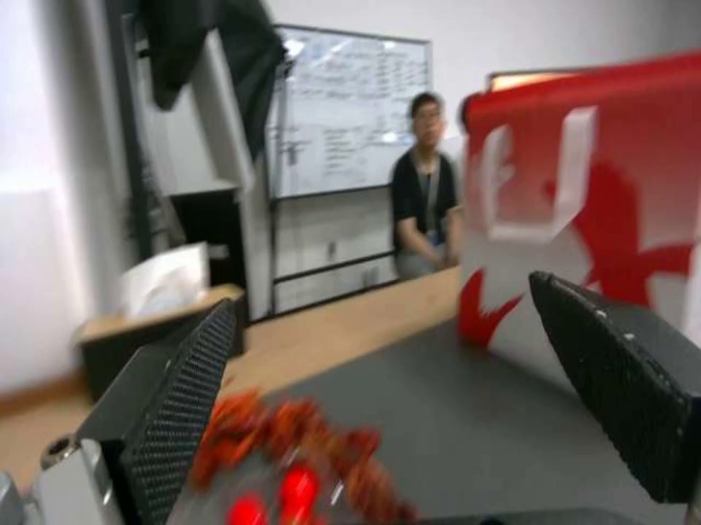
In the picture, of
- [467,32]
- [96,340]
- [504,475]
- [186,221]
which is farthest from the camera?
[467,32]

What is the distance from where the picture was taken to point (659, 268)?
0.356 meters

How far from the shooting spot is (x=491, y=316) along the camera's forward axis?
1.754 feet

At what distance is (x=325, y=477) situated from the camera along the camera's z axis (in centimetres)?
32.3

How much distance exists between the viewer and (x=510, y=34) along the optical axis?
11.201 feet

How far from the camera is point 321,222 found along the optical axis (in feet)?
9.738

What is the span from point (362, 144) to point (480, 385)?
8.024 feet

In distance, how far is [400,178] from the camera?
80.82 inches

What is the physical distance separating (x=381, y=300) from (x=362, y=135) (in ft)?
7.016

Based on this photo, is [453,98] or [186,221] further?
[453,98]

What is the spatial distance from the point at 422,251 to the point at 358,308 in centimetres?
131.6

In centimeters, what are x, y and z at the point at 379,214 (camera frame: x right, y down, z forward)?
(26.6, -35.1, 323.6)

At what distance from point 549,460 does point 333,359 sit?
314mm

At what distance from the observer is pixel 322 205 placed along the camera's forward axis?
2.945m

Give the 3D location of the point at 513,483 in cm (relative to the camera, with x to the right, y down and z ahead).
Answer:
(15.5, 15.6, 33.6)

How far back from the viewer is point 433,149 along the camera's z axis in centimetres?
200.1

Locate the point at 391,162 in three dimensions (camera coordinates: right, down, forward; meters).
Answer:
(0.345, -0.638, 2.948)

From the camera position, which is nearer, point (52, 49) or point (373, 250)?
point (52, 49)

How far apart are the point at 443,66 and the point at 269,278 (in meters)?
2.022

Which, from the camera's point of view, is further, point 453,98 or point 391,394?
point 453,98

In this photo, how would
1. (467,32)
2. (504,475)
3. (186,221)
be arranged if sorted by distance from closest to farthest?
(504,475) < (186,221) < (467,32)

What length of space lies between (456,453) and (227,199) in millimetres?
2351

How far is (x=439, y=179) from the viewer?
6.836 feet
